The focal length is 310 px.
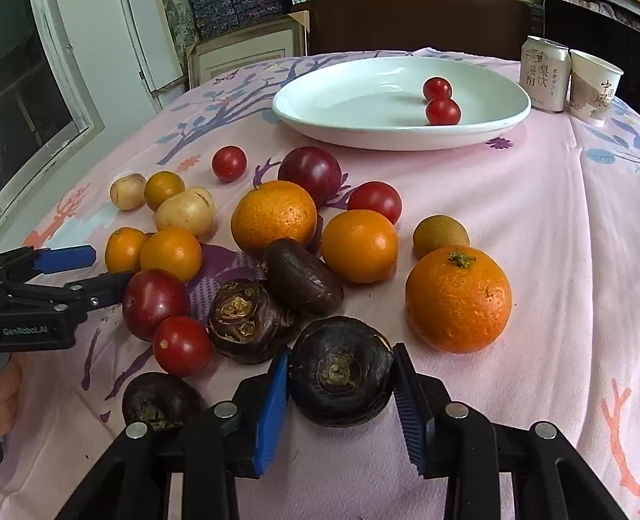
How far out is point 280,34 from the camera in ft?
3.18

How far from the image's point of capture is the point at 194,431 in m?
0.06

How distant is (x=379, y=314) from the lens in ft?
0.46

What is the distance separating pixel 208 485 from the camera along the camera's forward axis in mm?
47

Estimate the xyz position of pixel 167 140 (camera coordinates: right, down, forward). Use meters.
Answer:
(-0.218, -0.171, 0.374)

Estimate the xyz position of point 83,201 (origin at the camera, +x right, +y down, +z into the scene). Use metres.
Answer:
(-0.314, -0.081, 0.312)

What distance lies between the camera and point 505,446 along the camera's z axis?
5.7cm

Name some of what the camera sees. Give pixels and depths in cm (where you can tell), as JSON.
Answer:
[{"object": "dark water chestnut", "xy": [340, 372]}, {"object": "white plate", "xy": [320, 128], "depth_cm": 20.6}]

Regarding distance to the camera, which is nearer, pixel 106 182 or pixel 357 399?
pixel 357 399

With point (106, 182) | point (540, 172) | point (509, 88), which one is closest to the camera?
point (540, 172)

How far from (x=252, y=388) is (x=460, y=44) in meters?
1.16

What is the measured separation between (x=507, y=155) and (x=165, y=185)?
0.900 ft

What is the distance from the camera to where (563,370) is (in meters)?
0.10

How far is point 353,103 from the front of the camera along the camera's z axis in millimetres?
305

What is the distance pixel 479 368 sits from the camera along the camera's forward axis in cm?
11.1

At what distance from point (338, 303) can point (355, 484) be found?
7.5 cm

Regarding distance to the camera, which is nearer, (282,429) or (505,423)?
(505,423)

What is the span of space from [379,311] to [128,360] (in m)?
0.15
